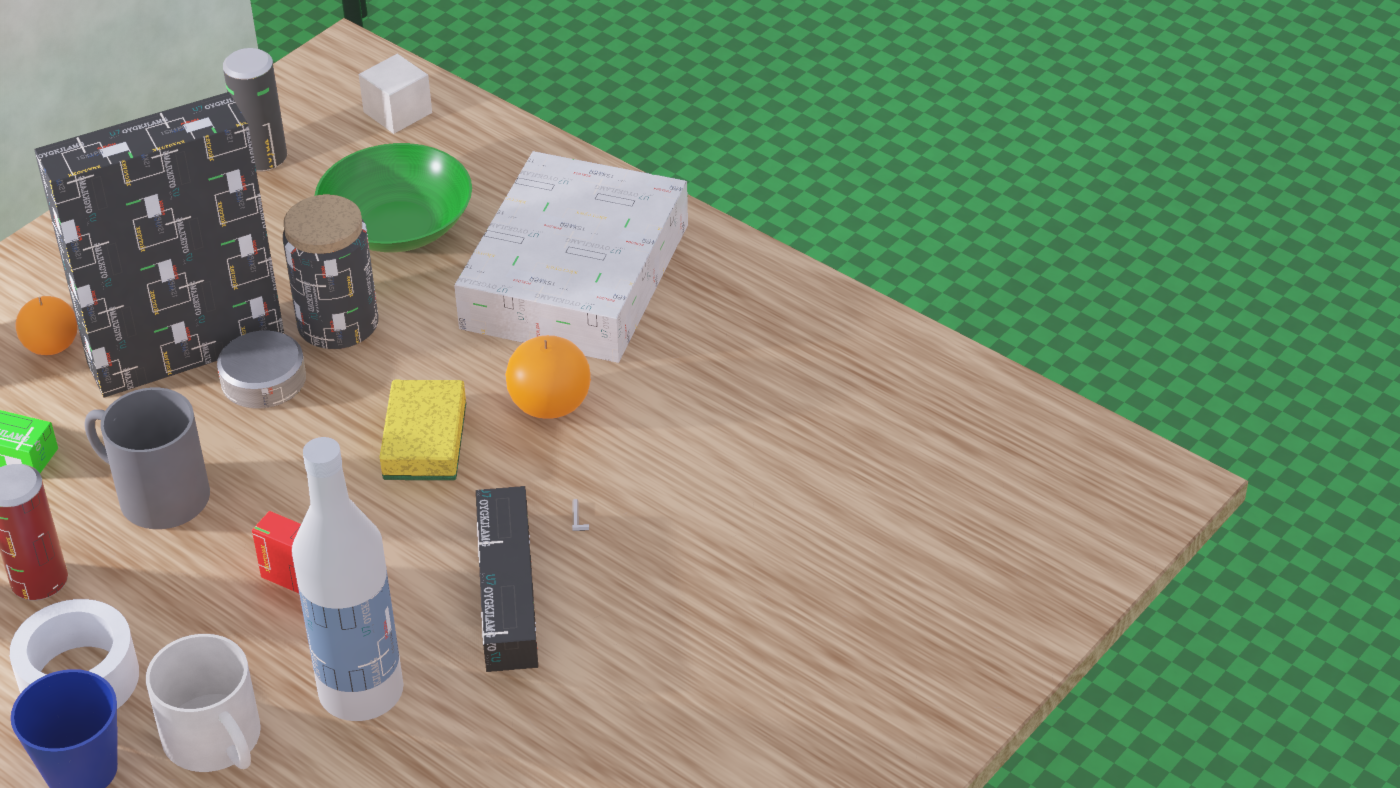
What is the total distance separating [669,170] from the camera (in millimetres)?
4140

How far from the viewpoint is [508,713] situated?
89.27 inches

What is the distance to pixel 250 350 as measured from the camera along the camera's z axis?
256.1cm

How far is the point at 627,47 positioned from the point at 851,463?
202.7cm

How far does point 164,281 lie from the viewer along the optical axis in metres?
2.506

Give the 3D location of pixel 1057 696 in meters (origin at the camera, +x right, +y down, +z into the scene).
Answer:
(0.319, 0.270, 2.289)

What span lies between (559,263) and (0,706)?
71.1 centimetres

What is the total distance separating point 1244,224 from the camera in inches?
158.35

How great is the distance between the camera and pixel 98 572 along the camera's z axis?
239.6 cm

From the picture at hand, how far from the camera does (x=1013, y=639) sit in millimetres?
2320

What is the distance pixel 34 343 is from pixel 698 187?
5.548 feet

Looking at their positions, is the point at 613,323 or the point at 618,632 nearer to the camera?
the point at 618,632

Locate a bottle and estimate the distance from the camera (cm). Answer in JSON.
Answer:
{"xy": [345, 595], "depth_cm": 215.0}

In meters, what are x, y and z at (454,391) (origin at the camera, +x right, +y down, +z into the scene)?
(-0.241, -0.002, 2.519)

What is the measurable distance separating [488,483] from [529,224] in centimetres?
32.0

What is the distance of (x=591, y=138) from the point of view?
165.47 inches

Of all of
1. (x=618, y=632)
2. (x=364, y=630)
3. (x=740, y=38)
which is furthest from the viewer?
(x=740, y=38)

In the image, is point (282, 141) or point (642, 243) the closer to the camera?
point (642, 243)
